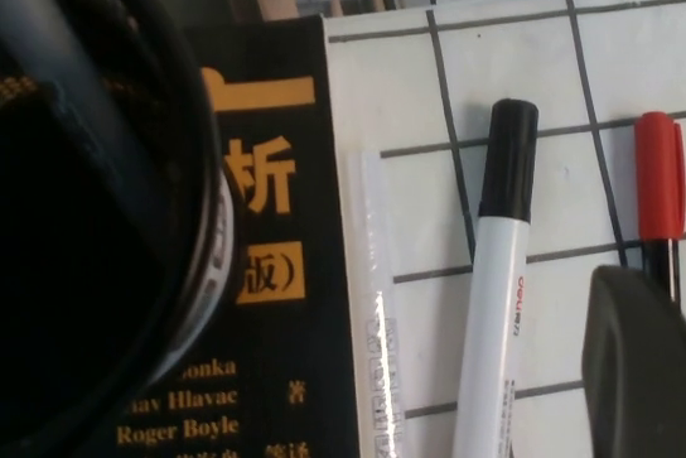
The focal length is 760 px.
If the image were mistakenly rotated 180 degrees, which side of centre would the black cap at (x=513, y=117) land on, left or right?
Left.
Suppose the image is cut in two down the middle and only the right piece is saved. Is the black cap at (x=513, y=117) in the saved piece?
Yes.
